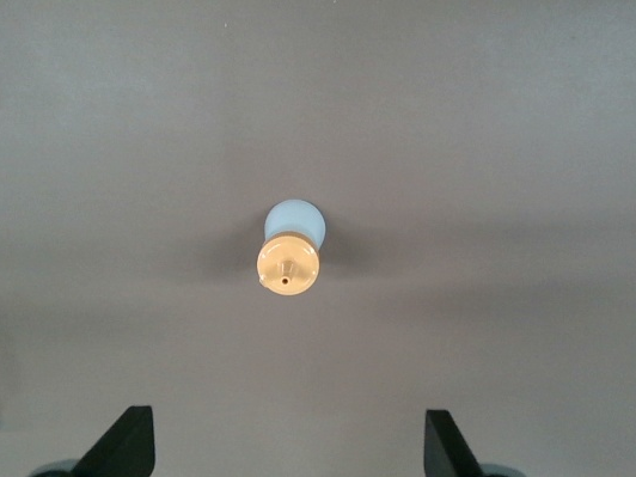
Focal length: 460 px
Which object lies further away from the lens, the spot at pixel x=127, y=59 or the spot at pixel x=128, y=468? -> spot at pixel x=127, y=59
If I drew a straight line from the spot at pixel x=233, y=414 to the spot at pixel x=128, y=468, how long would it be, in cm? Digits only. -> 50.3
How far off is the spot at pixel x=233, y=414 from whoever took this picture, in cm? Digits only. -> 60.2
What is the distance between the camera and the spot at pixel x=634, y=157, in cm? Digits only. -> 53.2
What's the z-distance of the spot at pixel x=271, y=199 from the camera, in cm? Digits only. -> 54.0
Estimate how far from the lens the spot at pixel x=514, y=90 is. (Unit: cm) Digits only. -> 51.5
